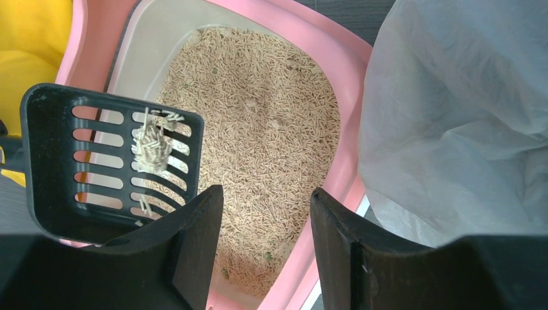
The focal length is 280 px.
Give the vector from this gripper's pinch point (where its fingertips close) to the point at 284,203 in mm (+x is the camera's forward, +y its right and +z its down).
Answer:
(165, 19, 32)

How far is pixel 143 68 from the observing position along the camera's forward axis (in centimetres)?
30.3

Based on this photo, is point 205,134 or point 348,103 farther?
point 205,134

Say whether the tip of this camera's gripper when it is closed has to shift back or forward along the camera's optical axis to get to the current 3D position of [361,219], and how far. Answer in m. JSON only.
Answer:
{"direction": "back", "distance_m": 0.051}

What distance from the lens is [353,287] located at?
0.073m

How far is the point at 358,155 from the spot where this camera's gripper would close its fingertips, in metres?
0.063

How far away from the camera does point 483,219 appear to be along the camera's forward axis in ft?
0.285

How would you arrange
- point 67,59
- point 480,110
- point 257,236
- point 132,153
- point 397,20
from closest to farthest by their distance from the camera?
1. point 480,110
2. point 397,20
3. point 132,153
4. point 67,59
5. point 257,236

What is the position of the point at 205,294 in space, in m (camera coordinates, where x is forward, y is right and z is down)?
(0.112, -0.026, 0.055)

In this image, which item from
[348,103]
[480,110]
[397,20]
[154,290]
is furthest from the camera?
[348,103]

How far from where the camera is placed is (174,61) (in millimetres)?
327

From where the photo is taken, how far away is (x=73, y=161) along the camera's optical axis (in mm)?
191

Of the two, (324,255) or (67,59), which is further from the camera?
(67,59)

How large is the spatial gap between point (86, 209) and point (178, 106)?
173 mm

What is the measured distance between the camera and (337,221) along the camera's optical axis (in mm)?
95

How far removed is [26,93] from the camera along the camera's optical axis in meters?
0.162

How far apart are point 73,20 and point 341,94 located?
0.679ft

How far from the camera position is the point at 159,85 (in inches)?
13.11

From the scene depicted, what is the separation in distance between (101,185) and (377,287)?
7.99 inches

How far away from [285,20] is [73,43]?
0.168 meters

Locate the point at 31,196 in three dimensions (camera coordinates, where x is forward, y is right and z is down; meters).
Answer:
(0.176, -0.152, 0.024)

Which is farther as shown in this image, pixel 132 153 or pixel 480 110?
pixel 132 153

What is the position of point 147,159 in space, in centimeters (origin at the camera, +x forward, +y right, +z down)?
(17.9, -7.9, 0.0)

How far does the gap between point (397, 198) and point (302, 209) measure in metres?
0.173

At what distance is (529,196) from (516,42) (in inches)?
1.75

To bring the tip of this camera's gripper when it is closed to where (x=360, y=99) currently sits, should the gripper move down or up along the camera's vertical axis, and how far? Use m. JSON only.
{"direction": "up", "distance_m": 0.051}

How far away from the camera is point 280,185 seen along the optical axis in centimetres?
31.7
